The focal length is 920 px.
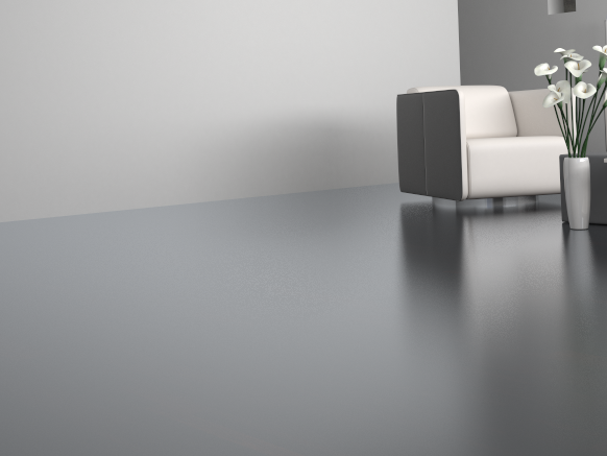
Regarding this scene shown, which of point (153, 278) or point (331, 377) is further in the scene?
point (153, 278)

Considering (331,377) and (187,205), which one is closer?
(331,377)

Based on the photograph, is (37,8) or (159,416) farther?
(37,8)

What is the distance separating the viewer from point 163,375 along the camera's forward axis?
194cm

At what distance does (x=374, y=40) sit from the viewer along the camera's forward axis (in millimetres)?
7090

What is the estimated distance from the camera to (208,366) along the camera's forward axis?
6.53 ft

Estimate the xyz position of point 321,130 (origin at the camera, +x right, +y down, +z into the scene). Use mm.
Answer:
(134, -713, 6777)

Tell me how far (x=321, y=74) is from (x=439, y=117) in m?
1.80

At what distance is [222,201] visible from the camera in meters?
6.09

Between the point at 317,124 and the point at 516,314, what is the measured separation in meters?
4.51

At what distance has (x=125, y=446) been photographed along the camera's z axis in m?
1.54

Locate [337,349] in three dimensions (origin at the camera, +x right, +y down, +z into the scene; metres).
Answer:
(0.08, 0.26, 2.09)

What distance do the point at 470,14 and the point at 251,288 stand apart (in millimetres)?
7171

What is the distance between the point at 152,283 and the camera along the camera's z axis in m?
3.04

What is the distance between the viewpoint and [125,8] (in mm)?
5621

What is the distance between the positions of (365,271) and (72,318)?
1001 millimetres

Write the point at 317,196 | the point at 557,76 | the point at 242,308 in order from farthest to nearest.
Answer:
1. the point at 557,76
2. the point at 317,196
3. the point at 242,308

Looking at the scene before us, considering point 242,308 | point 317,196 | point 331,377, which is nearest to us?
point 331,377

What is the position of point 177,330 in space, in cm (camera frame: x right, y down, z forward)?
(-31, 24, 235)

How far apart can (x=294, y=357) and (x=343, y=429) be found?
0.48 metres

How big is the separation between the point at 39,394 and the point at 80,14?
401 cm

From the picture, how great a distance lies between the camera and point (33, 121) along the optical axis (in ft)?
17.4

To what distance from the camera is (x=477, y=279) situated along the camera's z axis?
2.89 m
